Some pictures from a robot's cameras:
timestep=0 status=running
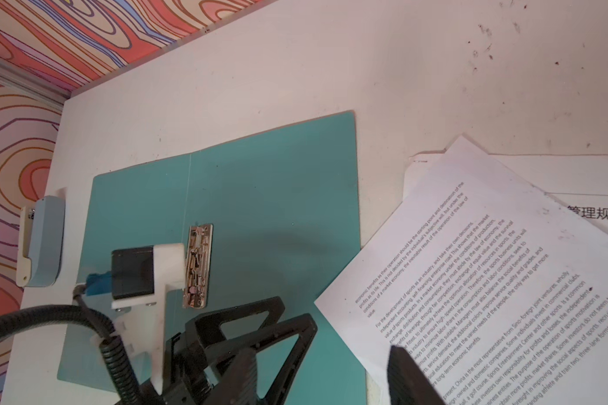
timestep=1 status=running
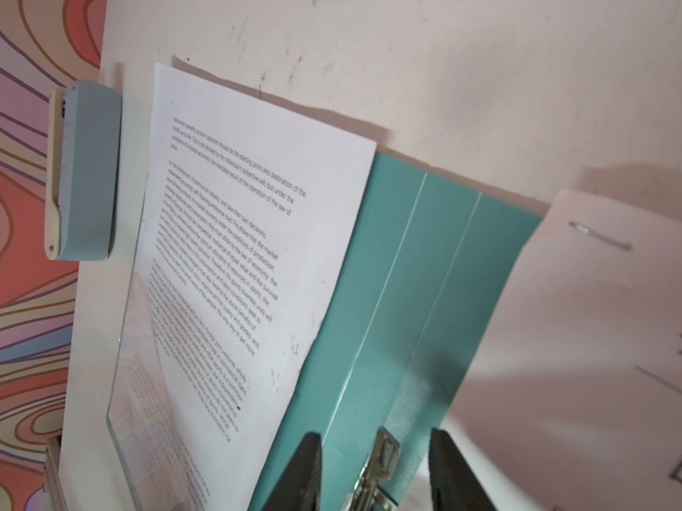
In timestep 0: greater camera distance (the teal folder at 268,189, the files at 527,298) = the teal folder
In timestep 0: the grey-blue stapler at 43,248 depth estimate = 50 centimeters
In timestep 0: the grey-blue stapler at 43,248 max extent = 15 centimeters
